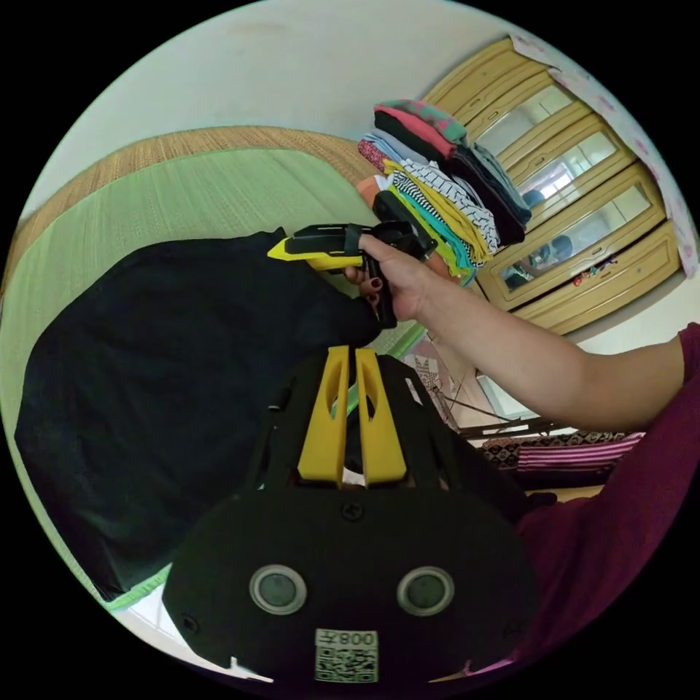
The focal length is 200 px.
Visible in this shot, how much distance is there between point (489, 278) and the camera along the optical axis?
44.60 inches

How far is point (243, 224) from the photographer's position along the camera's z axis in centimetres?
31.9

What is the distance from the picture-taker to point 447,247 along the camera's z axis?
0.499 meters

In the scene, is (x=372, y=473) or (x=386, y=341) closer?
(x=372, y=473)

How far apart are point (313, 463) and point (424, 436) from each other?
4.2 cm

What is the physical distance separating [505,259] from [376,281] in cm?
131.3

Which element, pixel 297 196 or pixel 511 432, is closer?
pixel 297 196

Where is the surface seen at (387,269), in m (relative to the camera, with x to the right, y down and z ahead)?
(0.040, -0.099, 0.221)

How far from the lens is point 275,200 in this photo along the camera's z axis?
14.93 inches

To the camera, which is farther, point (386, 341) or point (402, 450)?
point (386, 341)

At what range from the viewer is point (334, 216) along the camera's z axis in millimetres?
456

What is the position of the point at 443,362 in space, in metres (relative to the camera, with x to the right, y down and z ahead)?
(0.584, 0.039, 1.234)

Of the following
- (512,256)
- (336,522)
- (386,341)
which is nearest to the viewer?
(336,522)

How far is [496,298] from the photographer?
45.28 inches

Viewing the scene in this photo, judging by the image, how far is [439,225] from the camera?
1.553 ft

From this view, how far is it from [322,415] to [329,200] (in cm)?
60.2

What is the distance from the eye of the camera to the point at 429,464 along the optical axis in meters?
0.063

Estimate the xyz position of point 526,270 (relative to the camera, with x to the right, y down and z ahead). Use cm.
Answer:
(108.0, -52.7, 92.9)

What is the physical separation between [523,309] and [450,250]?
39.03 inches

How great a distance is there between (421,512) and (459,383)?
1.422 metres

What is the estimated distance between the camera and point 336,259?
0.243 m

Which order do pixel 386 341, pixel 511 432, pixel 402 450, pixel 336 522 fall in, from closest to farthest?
pixel 336 522, pixel 402 450, pixel 386 341, pixel 511 432
